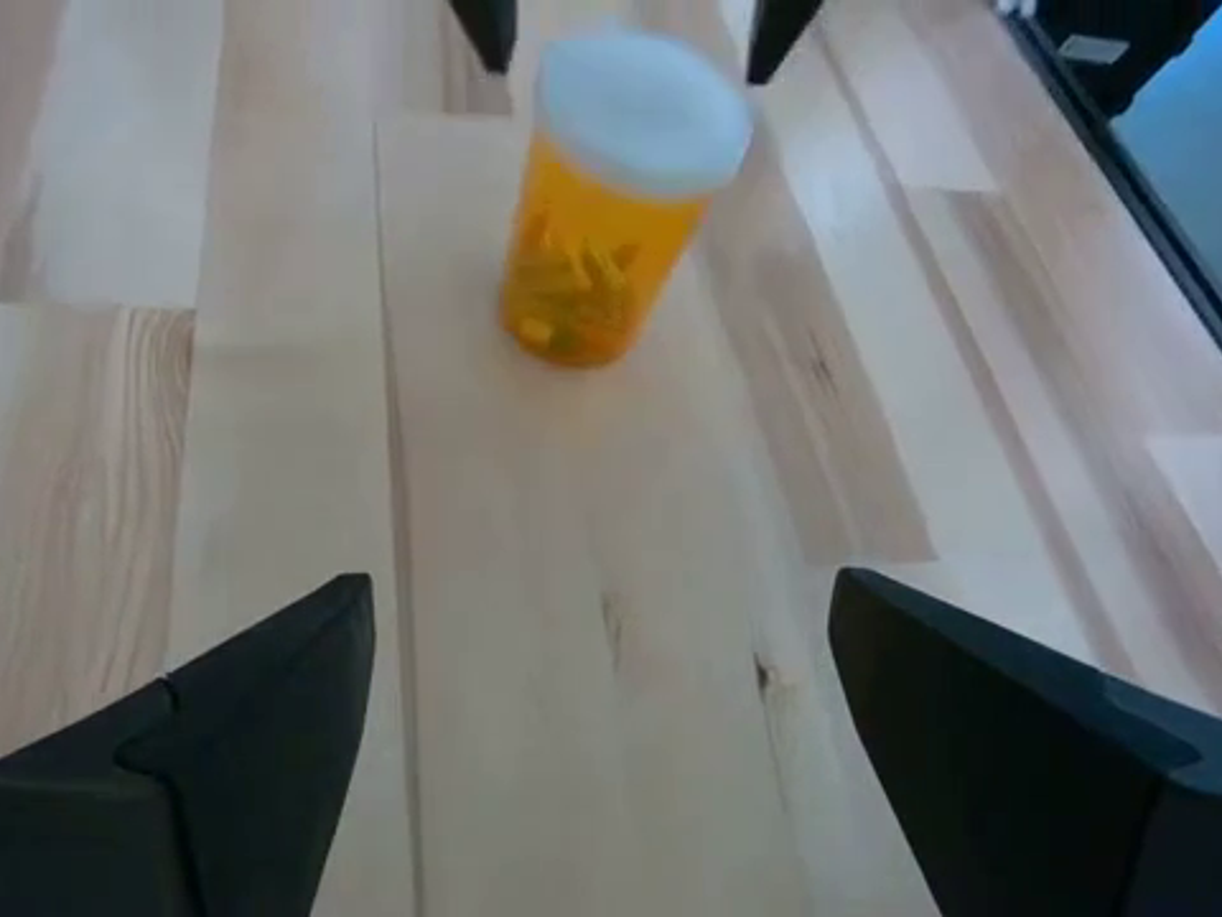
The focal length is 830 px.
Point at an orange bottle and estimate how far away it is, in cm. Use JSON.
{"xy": [640, 138], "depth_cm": 15.6}
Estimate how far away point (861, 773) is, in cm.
17.1
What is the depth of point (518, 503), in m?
0.19
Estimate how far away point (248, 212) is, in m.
0.21
